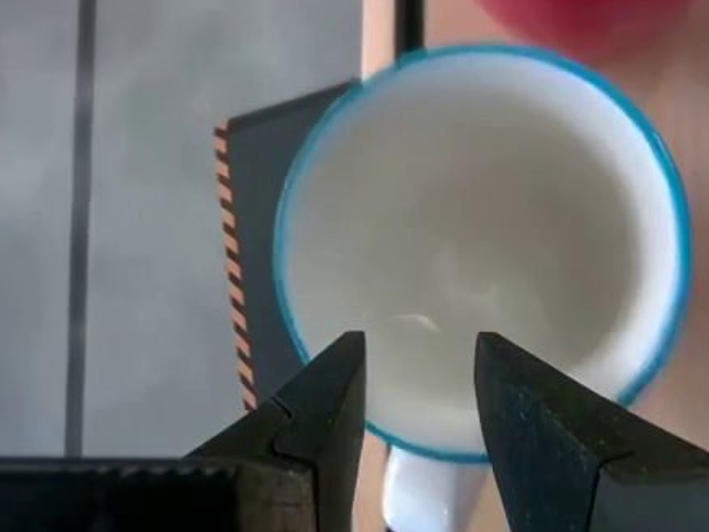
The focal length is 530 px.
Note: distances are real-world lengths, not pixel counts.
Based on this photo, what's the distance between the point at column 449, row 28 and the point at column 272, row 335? 1.08 metres
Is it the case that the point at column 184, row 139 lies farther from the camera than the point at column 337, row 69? Yes
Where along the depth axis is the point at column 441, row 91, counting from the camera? 0.11 metres
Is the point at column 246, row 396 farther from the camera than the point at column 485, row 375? Yes
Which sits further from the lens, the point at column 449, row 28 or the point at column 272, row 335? The point at column 272, row 335
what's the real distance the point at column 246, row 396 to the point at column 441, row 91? 1.26 metres
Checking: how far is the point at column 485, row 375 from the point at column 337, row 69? 1.21 metres
